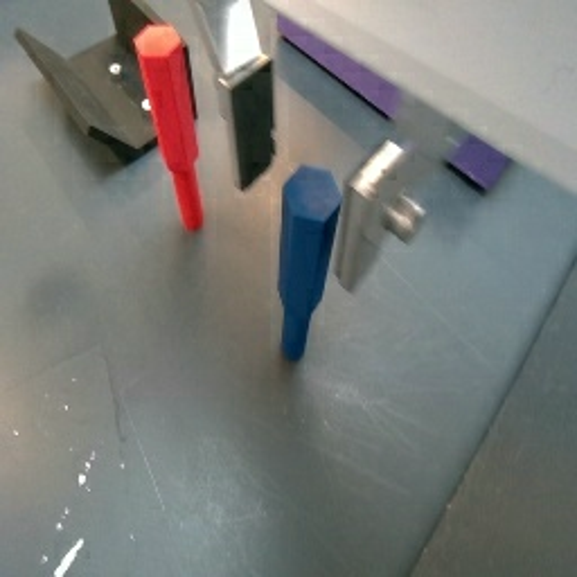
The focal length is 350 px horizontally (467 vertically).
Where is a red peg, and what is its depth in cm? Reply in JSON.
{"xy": [163, 64], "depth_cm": 16.7}
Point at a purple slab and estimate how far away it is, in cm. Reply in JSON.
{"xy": [474, 156], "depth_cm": 26.8}
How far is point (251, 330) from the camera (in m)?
0.221
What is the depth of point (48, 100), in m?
0.303
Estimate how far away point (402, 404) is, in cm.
20.4
